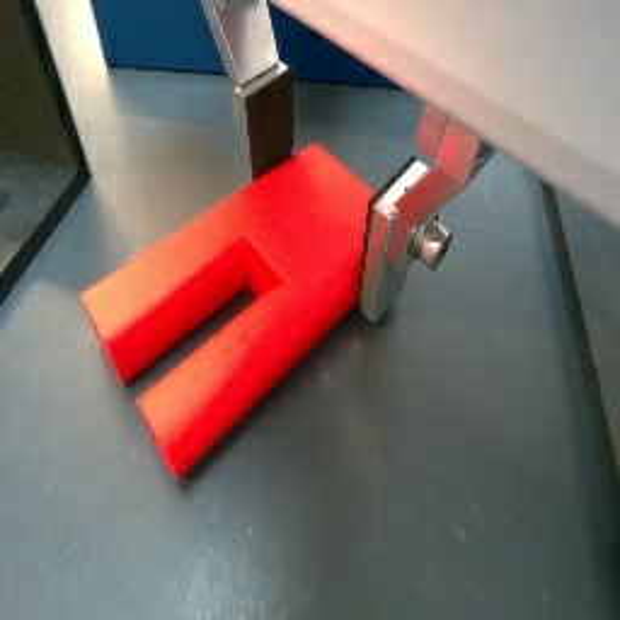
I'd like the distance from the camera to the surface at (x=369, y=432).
11.9 centimetres.

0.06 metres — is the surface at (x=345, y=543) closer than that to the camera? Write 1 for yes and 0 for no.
0

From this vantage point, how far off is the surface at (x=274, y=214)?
14.6 centimetres.

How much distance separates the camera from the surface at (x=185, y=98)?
20.8 centimetres.

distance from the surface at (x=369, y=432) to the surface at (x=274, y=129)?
9.6 centimetres.

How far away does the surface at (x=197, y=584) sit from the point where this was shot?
9.6 centimetres.

